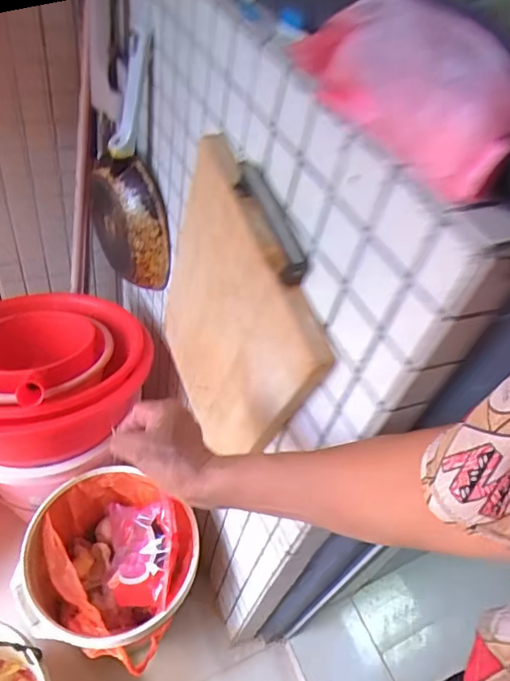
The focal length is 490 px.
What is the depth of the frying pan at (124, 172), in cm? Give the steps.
Edge pixels: (133, 33), (156, 290)
True span ≈ 40.1 cm
Span in the image = sqrt((156 - 133)^2 + (290 - 33)^2) = 258 px
Distance from the camera = focal length * true span / span in the image = 490 * 40.1 / 258 = 76.2 cm
